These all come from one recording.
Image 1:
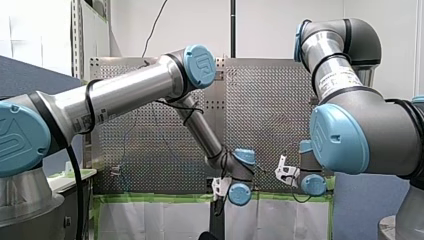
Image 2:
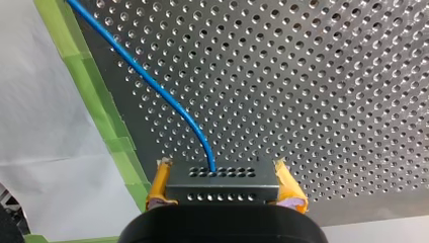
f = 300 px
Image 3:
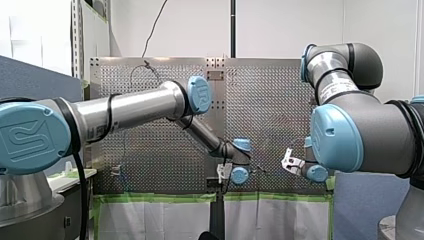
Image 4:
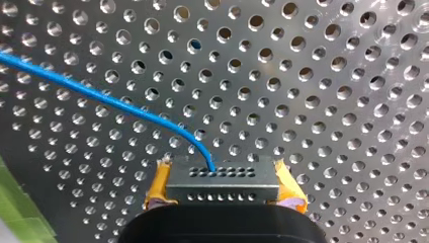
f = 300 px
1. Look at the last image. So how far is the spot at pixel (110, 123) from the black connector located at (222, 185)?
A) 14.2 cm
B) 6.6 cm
A
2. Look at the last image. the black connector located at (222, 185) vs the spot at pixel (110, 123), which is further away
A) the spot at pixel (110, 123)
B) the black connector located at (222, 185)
A
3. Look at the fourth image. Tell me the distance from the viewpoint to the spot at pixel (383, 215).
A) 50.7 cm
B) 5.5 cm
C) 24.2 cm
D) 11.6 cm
C
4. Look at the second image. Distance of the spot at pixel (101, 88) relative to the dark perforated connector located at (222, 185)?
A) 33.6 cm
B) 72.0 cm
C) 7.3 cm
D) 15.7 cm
A
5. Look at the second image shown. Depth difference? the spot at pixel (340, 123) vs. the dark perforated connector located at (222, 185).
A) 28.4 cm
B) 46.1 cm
A
